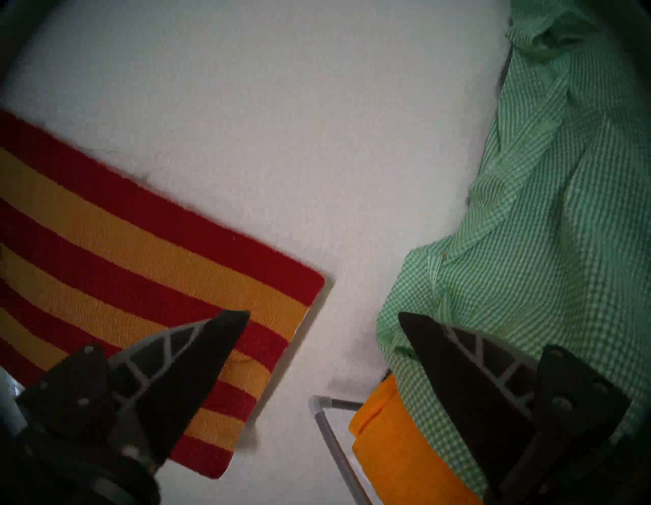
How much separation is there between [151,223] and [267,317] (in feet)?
0.56

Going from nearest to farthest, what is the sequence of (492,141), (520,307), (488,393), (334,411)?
(488,393), (520,307), (492,141), (334,411)

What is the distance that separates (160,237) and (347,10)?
1.161ft

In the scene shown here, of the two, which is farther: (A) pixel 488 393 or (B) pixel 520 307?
(B) pixel 520 307

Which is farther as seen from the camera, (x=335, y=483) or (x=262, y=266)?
(x=335, y=483)

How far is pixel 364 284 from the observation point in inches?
13.96

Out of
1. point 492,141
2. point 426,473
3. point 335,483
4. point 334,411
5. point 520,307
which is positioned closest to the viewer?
point 426,473

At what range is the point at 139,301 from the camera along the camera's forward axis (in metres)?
0.25

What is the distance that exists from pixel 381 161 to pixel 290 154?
121 millimetres

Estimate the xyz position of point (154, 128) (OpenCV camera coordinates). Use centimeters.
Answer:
(-17.8, -12.9, 23.2)

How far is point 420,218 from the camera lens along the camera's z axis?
359 mm

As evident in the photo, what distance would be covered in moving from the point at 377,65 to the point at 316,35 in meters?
0.09

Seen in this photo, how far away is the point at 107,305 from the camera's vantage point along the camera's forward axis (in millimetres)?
242

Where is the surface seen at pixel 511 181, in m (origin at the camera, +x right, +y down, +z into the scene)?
(0.219, -0.082, 0.264)

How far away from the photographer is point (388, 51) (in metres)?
0.29

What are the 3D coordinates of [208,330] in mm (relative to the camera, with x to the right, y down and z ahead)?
(-42, 29, 87)

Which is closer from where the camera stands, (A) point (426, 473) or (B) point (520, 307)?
(A) point (426, 473)

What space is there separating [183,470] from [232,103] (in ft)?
1.73

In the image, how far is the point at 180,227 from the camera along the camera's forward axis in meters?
0.25

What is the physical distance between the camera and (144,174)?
239mm

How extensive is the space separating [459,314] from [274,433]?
0.33 meters

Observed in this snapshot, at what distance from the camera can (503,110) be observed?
292 mm

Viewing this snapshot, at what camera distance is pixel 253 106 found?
0.26m
